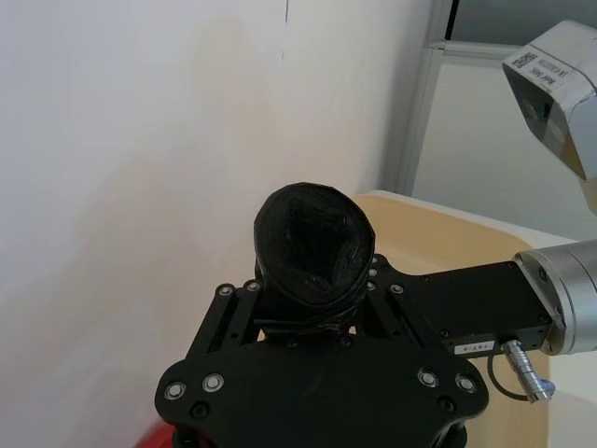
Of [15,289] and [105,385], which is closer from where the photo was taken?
[15,289]

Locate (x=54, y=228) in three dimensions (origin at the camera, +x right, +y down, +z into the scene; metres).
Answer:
(-0.109, 0.004, 0.161)

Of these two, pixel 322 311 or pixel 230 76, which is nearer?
pixel 322 311

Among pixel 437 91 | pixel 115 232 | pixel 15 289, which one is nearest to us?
pixel 15 289

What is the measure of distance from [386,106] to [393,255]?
0.980 ft

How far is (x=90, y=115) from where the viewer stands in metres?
0.161

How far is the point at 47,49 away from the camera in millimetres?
137

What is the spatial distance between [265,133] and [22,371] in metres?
0.219

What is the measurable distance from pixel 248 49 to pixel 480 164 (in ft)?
2.563

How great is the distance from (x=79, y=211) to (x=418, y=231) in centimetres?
42.9

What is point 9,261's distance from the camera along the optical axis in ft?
0.491

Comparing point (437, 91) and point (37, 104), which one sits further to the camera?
point (437, 91)

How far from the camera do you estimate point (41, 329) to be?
171 millimetres

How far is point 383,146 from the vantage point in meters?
0.739

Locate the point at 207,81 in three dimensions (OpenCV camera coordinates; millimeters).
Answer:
(-56, -83, 222)

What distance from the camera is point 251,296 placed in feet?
0.488

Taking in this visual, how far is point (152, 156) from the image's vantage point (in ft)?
0.657

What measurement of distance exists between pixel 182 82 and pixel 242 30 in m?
0.064

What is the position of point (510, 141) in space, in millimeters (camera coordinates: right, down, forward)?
(480, -175, 831)

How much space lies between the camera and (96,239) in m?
0.183

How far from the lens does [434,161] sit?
35.98 inches

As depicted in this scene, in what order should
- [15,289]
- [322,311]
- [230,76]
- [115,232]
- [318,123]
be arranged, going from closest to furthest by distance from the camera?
[322,311], [15,289], [115,232], [230,76], [318,123]

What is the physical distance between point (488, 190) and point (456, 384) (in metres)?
0.901
